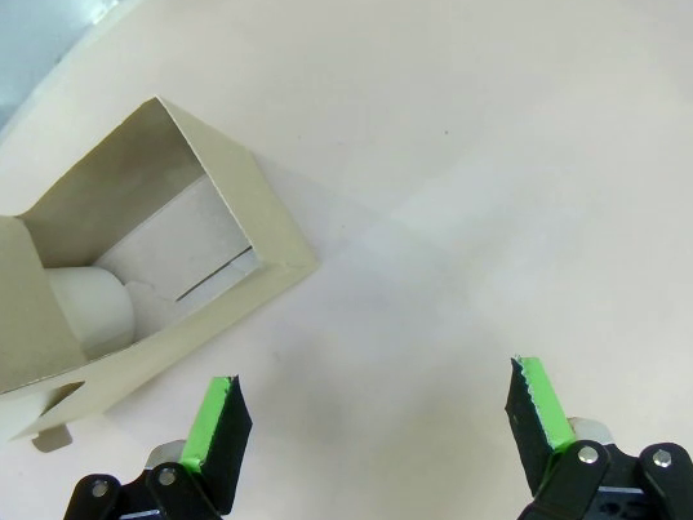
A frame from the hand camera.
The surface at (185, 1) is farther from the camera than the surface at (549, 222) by 52 millimetres.
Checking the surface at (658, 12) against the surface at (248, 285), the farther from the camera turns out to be the surface at (658, 12).
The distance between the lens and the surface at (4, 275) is 150 millimetres.
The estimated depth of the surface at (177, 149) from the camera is 218 millimetres.
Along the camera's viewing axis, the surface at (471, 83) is 239 millimetres out.
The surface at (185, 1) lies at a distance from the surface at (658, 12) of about 317 millimetres.
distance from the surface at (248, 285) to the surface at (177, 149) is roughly 85 millimetres
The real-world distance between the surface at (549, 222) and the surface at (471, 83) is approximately 87 millimetres.
